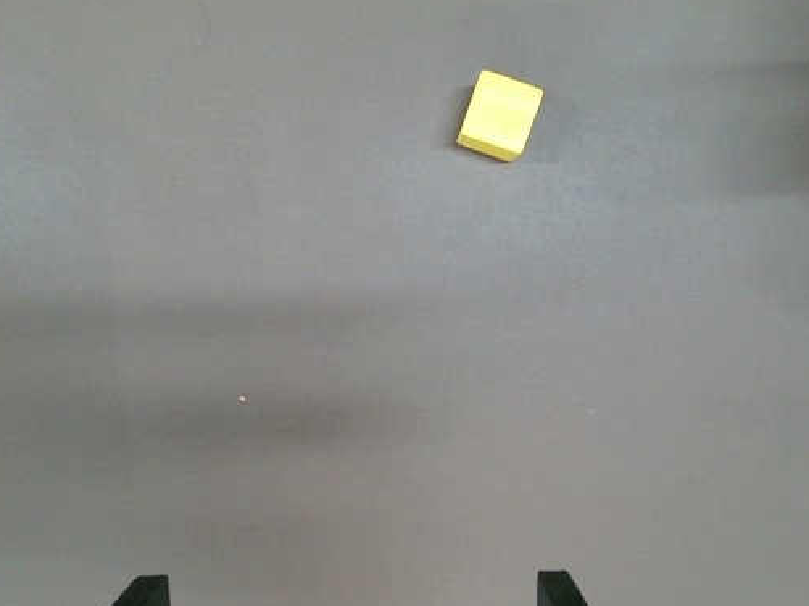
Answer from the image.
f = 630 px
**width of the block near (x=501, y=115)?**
My estimate is 5.0 cm.

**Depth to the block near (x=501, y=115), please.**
It's 45.7 cm away.

